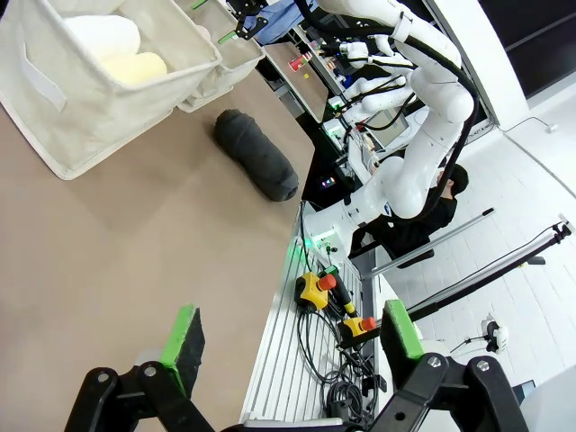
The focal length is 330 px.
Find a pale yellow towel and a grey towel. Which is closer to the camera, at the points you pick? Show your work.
Pale yellow towel: pixel (138, 67), depth ≈ 37.8 cm
Grey towel: pixel (256, 156), depth ≈ 60.2 cm
Depths: 37.8 < 60.2
Closer to the camera: pale yellow towel
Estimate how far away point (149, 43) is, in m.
0.465
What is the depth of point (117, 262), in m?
0.317
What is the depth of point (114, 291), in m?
0.298
